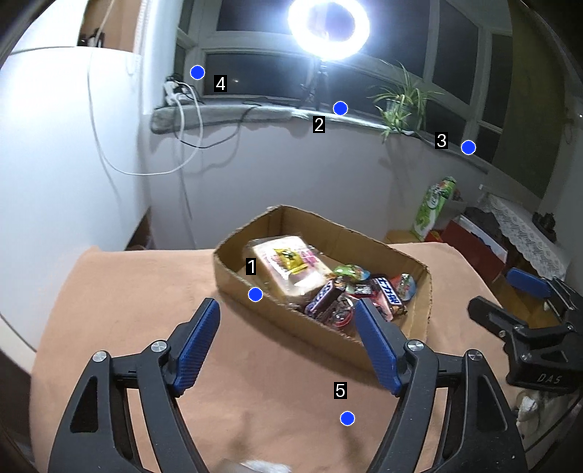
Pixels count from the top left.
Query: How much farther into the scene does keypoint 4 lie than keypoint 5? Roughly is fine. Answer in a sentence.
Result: My estimate is 790 mm.
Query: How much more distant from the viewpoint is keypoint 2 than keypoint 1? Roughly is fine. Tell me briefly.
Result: About 1038 mm.
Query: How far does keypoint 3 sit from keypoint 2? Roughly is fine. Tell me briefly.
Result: Roughly 1368 mm.
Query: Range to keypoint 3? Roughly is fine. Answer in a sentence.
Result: It's about 1456 mm away.
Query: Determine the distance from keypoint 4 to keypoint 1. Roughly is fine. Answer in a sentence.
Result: The distance is about 1374 mm.
